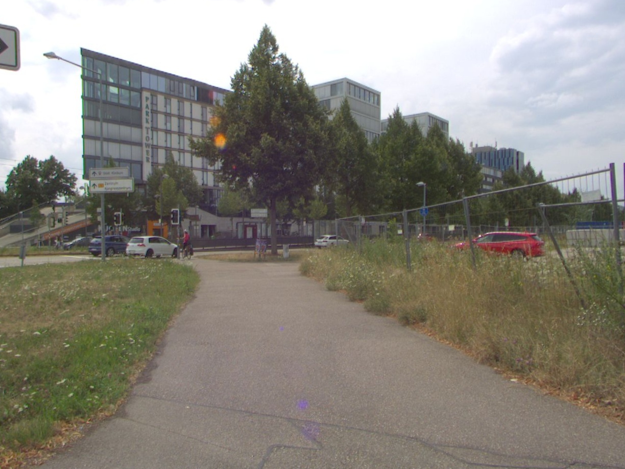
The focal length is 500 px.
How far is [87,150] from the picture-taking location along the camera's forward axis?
244 ft

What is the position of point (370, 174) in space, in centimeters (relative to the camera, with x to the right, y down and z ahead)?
(477, -486, 4329)

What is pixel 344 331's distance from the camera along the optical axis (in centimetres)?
754

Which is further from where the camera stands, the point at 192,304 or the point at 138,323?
the point at 192,304

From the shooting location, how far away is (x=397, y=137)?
50154 mm

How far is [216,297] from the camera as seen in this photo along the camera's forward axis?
38.8 ft

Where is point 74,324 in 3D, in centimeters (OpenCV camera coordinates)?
(-369, 134, 738)

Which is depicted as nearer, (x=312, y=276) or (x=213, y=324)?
(x=213, y=324)

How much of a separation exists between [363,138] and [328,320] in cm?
3516

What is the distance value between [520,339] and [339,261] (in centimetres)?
875

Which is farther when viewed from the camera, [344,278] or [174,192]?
[174,192]

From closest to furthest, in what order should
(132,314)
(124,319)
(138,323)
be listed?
(138,323)
(124,319)
(132,314)

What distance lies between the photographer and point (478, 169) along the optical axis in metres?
57.5

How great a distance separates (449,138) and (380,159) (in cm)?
2024

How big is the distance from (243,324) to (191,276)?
8.20 meters

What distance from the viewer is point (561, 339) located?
18.2 ft

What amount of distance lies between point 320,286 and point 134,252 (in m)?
20.5

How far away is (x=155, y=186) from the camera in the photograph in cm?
6840

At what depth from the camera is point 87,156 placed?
7426 centimetres

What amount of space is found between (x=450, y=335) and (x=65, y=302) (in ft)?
23.8

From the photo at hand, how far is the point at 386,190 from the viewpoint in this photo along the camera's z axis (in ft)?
136

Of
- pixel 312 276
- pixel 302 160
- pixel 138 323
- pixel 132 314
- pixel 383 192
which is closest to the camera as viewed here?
pixel 138 323

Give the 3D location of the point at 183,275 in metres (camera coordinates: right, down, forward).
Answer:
(-4.37, 1.33, 16.55)
